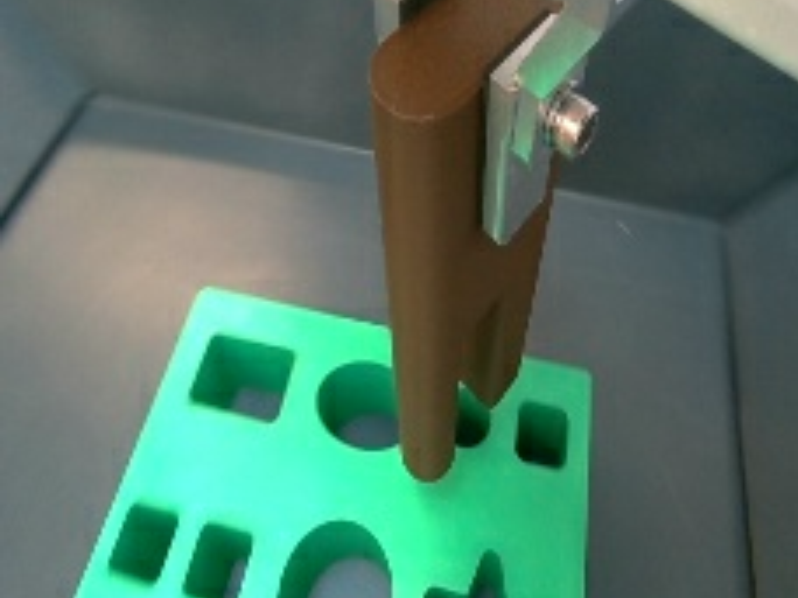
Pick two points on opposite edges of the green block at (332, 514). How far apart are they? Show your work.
Real size ≈ 23.3 cm
Opposite edges: (113, 508), (585, 523)
Size in the image = √((585 − 113)² + (523 − 508)²) = 472 px
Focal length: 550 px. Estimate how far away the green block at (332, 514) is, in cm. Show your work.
Distance from the camera = focal length × real size ÷ size in the image = 550 × 23.3 ÷ 472 = 27.2 cm
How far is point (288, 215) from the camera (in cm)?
41.9
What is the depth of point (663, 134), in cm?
38.8
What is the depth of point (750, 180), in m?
0.39
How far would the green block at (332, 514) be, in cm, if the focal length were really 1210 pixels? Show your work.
Distance from the camera = focal length × real size ÷ size in the image = 1210 × 23.3 ÷ 472 = 59.7 cm
